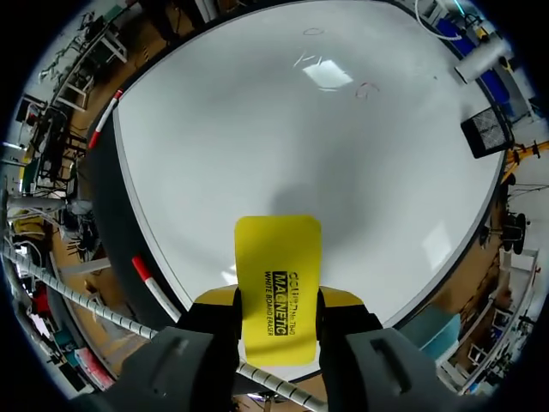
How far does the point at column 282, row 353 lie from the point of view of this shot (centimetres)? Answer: 8.6 cm.
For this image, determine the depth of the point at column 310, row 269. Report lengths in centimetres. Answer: 8.9 cm.
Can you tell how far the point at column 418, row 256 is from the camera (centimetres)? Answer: 17.1 cm.
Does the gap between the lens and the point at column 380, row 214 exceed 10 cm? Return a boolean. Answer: True
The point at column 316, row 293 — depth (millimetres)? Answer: 91 mm.
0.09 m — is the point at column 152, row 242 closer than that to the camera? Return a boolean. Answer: False
